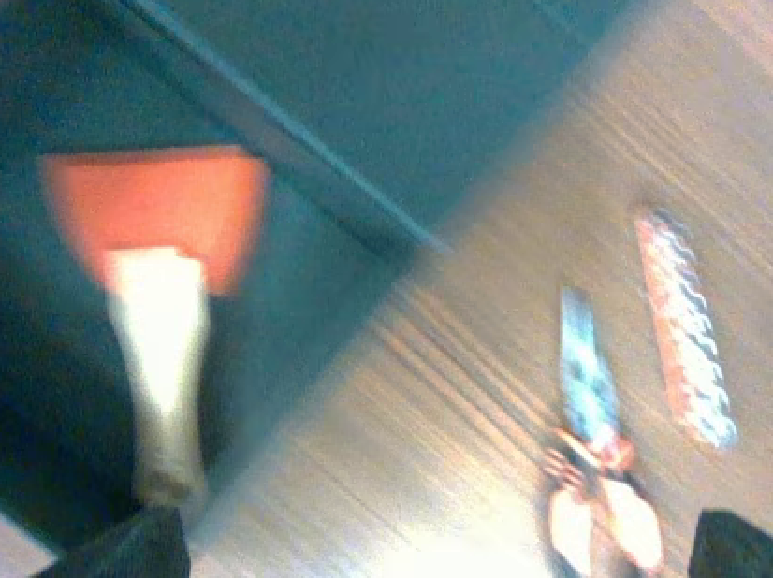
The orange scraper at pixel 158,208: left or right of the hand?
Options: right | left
left
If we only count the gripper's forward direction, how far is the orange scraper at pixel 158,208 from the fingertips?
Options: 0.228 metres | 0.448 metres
0.228 metres
